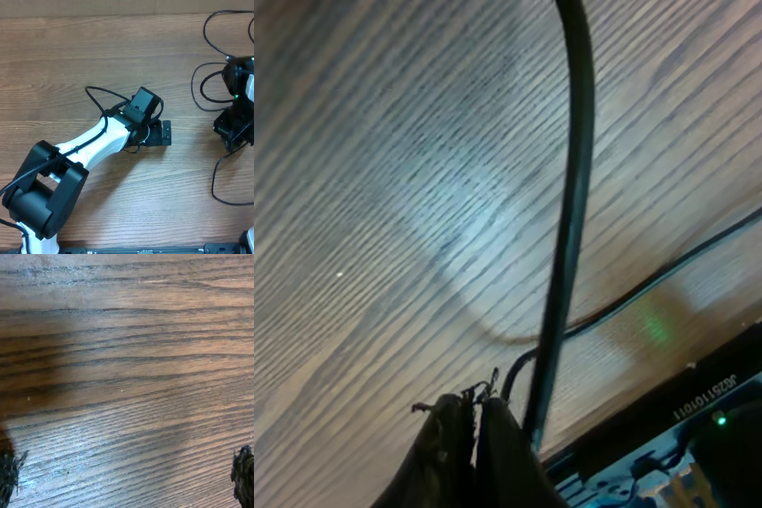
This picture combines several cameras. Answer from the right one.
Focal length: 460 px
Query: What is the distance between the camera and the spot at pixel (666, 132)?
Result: Around 0.183 m.
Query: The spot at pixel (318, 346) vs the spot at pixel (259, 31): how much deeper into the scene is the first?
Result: Around 0.079 m.
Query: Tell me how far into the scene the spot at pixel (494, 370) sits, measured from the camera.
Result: Around 0.248 m.
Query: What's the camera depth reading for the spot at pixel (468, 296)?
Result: Around 0.207 m.
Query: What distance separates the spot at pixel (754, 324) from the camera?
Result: Around 0.304 m.
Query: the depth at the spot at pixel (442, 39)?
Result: Around 0.136 m.
